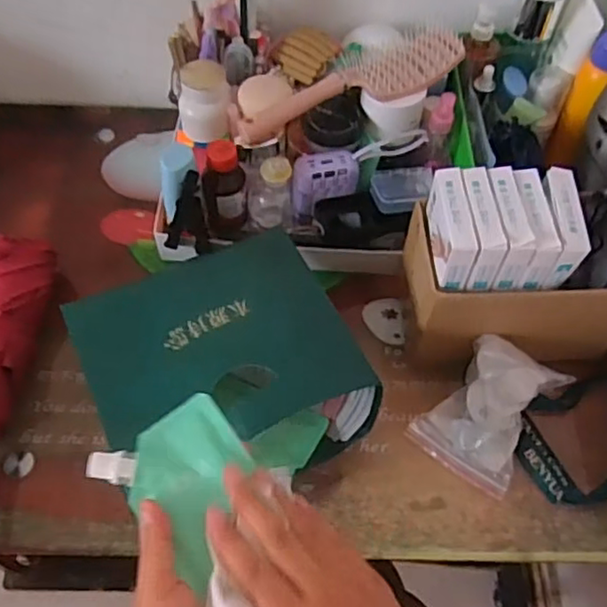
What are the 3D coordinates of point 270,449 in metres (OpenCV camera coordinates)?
(-0.028, 0.122, 0.532)

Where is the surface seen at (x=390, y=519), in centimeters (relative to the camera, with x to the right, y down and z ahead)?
(7.5, 18.5, 54.5)

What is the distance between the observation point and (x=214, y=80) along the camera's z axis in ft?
2.02

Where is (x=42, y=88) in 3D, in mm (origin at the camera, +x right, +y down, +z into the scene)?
(-317, -261, 774)

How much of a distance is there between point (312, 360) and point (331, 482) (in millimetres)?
121

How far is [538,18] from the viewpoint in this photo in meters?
0.63

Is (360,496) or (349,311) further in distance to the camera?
(349,311)

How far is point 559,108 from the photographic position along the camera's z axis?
0.67 metres

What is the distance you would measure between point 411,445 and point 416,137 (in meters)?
0.30

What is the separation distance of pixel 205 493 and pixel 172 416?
54 mm

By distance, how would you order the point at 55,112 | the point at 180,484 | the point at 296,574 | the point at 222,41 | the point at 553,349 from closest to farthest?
1. the point at 296,574
2. the point at 180,484
3. the point at 553,349
4. the point at 222,41
5. the point at 55,112

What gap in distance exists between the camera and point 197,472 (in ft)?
1.32

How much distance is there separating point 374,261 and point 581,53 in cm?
29.2

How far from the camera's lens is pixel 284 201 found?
2.115 feet

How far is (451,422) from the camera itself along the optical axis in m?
0.55

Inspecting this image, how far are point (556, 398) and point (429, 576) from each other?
2.153ft

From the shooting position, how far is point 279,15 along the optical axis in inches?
26.11

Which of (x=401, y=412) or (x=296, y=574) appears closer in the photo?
(x=296, y=574)

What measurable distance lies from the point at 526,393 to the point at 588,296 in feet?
0.33

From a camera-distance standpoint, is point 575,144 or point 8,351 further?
point 575,144

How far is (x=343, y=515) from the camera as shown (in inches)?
21.34

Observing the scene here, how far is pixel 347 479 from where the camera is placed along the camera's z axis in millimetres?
560

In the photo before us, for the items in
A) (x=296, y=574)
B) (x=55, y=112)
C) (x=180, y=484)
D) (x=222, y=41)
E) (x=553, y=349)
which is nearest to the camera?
(x=296, y=574)
